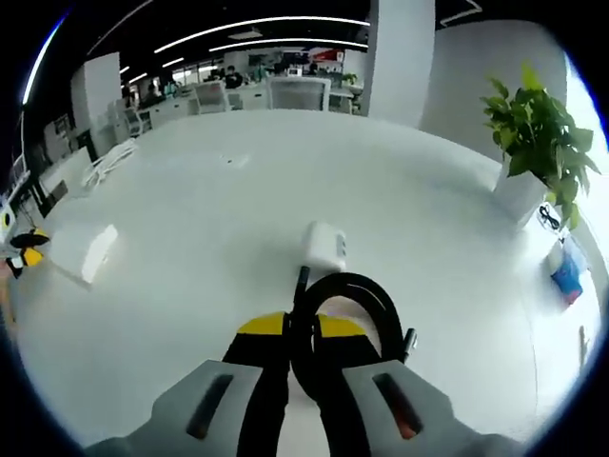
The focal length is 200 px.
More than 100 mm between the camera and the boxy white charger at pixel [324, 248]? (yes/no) Yes
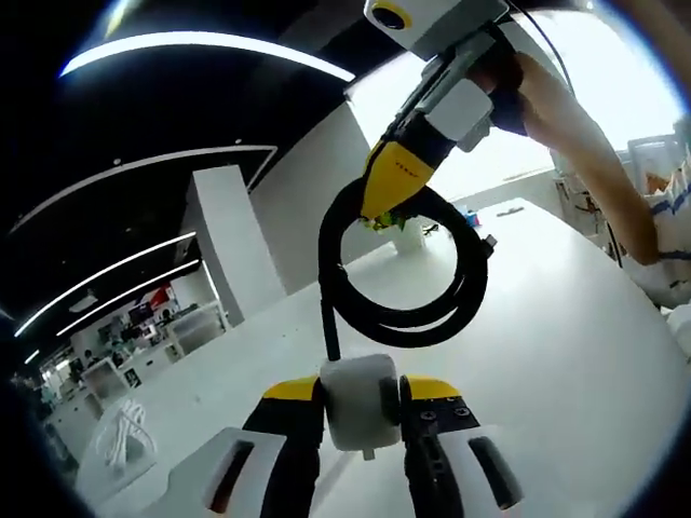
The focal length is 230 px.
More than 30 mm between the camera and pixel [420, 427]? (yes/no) Yes
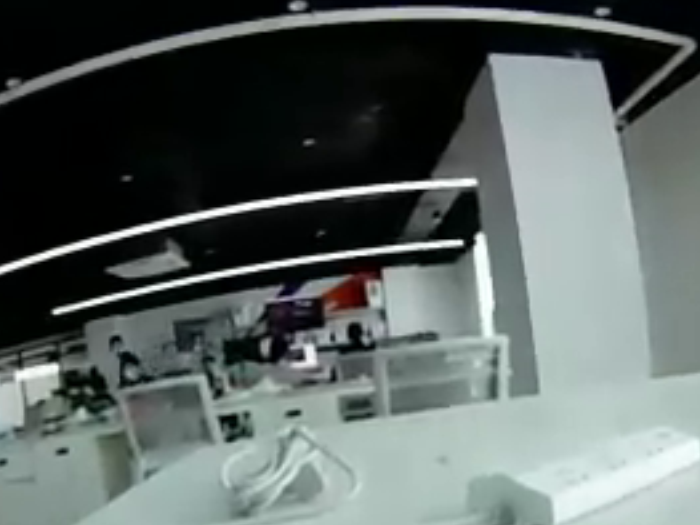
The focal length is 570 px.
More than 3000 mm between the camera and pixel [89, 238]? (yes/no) Yes
